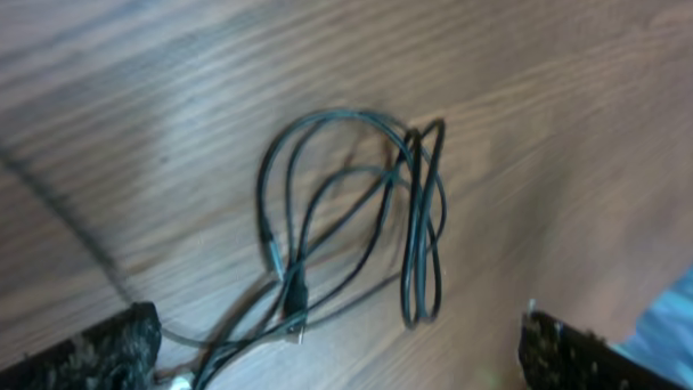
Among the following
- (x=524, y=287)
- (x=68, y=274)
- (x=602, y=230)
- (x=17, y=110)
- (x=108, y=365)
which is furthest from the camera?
(x=602, y=230)

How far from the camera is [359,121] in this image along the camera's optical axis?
26.6cm

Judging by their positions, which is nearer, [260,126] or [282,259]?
[260,126]

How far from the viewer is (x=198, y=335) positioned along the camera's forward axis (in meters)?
0.237

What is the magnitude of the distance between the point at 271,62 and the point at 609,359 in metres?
0.218

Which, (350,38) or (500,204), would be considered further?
(500,204)

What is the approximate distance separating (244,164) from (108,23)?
0.100 metres

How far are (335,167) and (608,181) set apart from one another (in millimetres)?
377

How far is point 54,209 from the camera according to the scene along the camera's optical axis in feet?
0.616

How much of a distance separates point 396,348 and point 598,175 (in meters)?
0.322

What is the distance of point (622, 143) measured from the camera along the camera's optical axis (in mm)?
452

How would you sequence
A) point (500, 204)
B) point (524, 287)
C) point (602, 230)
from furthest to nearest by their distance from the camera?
point (602, 230) → point (524, 287) → point (500, 204)

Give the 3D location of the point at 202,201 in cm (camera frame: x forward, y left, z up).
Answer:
(22.3, 8.7, -0.4)

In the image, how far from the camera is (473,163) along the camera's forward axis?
0.331m

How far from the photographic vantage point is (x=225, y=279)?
23.9 cm

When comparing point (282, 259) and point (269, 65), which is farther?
point (282, 259)

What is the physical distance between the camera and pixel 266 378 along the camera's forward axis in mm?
266

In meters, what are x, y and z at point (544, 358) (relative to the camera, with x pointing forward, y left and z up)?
(0.084, -0.045, -0.037)

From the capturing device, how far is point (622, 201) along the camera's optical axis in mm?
478

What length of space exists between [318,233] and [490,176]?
17.9cm

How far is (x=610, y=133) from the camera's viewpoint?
17.07 inches

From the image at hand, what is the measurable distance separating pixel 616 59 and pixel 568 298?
284mm

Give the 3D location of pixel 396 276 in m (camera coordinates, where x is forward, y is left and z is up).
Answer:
(0.310, -0.041, -0.068)
